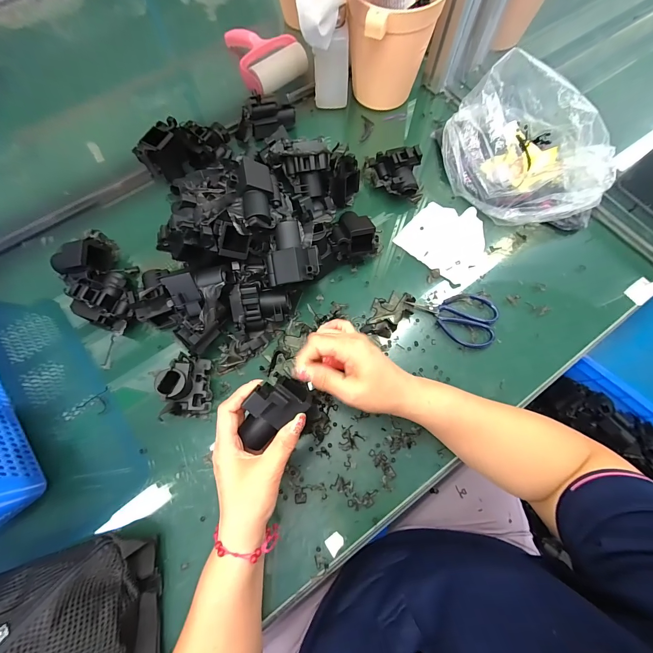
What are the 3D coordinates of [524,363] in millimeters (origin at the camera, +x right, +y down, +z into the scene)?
(252, 47, 393)

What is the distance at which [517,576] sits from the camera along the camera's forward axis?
25.2cm

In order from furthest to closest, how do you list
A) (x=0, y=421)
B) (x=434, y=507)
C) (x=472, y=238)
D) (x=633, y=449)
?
(x=633, y=449)
(x=434, y=507)
(x=472, y=238)
(x=0, y=421)

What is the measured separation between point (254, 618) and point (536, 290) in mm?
493

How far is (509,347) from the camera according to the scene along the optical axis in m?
0.40

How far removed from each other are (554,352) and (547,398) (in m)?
0.66

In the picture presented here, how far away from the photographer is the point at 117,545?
301 millimetres

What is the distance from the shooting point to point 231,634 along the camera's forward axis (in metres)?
0.25

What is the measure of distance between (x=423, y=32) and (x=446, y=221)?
10.29 inches

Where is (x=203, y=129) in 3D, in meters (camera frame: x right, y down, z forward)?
(-0.187, -0.300, 0.470)

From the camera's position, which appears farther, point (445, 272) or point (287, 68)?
point (287, 68)

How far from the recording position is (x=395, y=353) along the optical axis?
0.40 m

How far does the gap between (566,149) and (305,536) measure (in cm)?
61.0

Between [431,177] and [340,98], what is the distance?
8.13 inches

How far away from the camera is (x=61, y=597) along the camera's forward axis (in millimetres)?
267

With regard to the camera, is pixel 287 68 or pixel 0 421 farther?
pixel 287 68

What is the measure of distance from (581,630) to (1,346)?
660mm

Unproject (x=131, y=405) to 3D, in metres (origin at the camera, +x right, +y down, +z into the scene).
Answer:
(-0.323, 0.131, 0.510)

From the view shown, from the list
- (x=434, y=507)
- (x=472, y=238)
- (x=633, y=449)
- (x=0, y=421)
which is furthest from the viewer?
(x=633, y=449)

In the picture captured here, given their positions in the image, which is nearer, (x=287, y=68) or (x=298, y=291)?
(x=298, y=291)

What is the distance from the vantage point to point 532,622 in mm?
212

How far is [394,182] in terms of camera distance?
0.45 meters

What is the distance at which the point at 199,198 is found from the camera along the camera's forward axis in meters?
0.34
